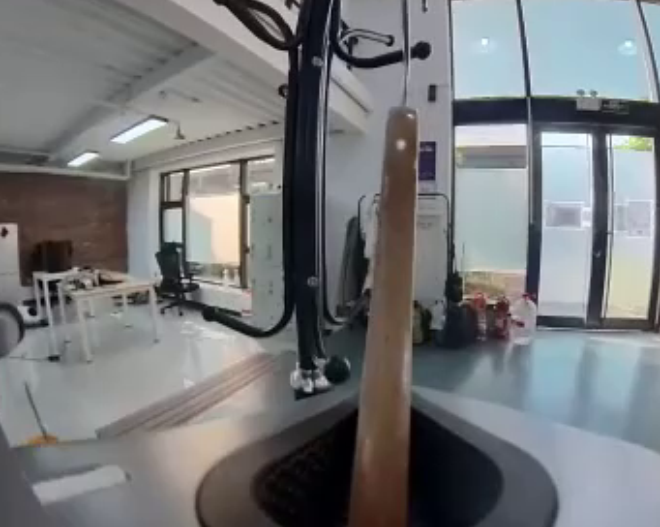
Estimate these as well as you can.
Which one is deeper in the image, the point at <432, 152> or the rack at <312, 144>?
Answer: The point at <432, 152>.
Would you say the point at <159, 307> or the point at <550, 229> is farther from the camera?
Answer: The point at <159, 307>.
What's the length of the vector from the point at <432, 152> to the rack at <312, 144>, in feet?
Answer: 10 ft.
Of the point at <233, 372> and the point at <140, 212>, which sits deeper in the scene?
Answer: The point at <140, 212>.
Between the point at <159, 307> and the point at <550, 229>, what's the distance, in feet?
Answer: 19 ft.
